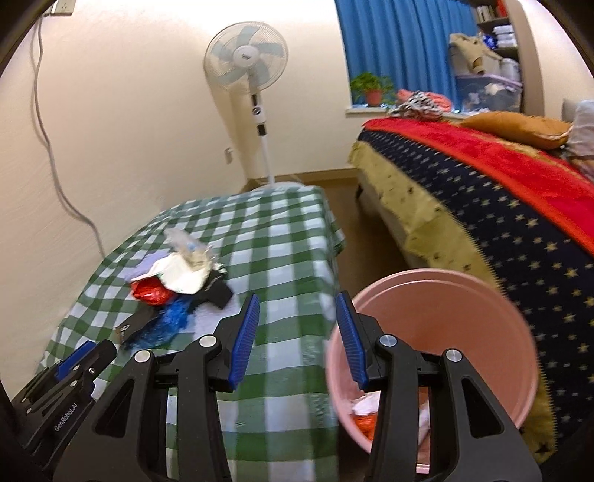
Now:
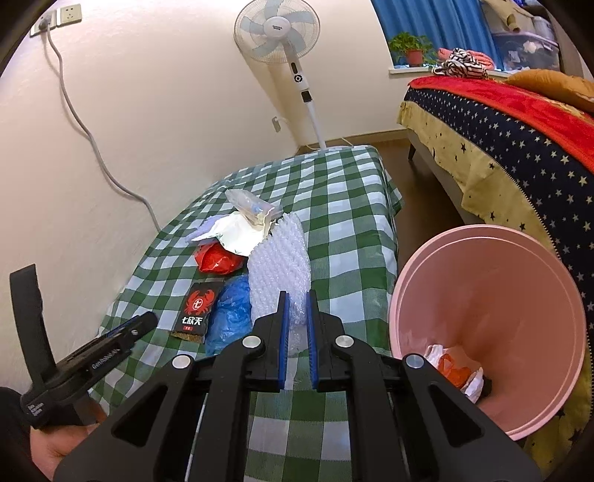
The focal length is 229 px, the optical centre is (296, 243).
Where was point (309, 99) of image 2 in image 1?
[264, 133]
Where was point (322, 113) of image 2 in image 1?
[275, 148]
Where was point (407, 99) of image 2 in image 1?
[360, 139]
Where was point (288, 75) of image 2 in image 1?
[247, 107]
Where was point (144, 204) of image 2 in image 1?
[91, 228]
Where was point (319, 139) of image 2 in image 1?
[269, 174]
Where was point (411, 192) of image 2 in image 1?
[355, 231]
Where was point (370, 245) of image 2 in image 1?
[308, 291]
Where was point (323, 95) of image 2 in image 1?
[280, 129]
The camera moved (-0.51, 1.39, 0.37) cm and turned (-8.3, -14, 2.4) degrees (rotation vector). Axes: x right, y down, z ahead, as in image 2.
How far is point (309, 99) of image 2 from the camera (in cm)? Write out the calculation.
In image 1: (264, 133)
Lens distortion: too large to triangulate
Depth ≈ 110.2 cm
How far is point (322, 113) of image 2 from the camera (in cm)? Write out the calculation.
In image 1: (275, 148)
Lens distortion: too large to triangulate
Depth ≈ 131.6 cm
